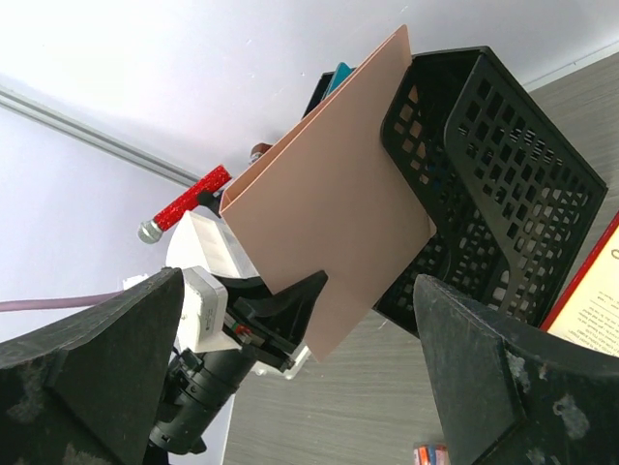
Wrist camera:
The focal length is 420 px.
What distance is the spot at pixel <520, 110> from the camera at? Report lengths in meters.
Its depth is about 0.377 m.
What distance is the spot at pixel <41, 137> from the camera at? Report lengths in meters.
Its depth is about 0.877 m.
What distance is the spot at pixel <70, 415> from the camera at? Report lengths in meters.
Its depth is about 0.078 m.
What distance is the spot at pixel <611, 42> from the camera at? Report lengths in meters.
Its depth is about 0.547 m.
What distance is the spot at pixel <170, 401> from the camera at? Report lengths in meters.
Its depth is about 0.354 m.
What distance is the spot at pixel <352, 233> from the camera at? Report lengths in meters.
Its depth is about 0.431 m.
